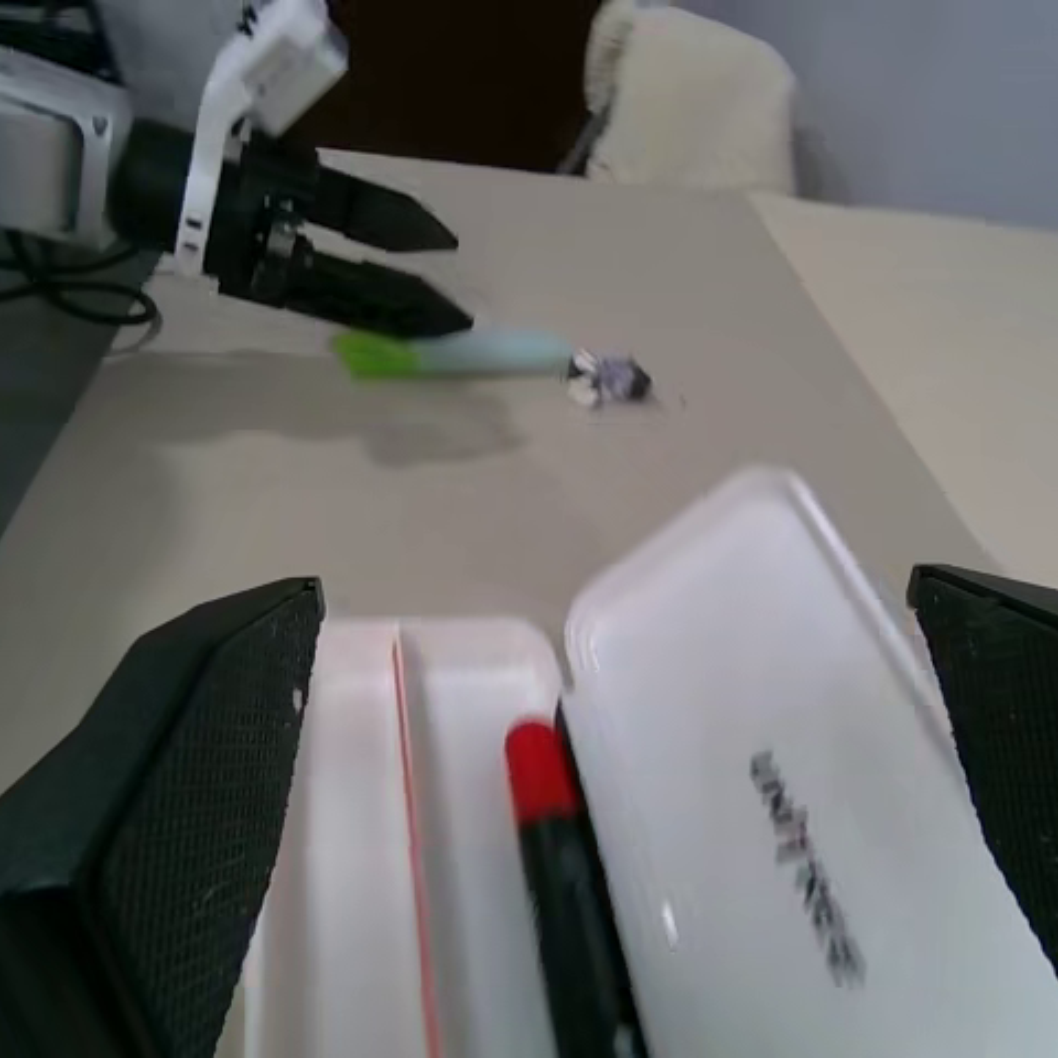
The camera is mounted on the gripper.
Left/right direction to push the red marker at <589, 1003> to the lid at <810, 891>: right.
The horizontal direction the lid at <810, 891> must move in the image to reach the red cap at <541, 781> is left.
The way the red marker at <589, 1003> must go, vertically in the frame, to land at the red cap at <541, 781> is up.
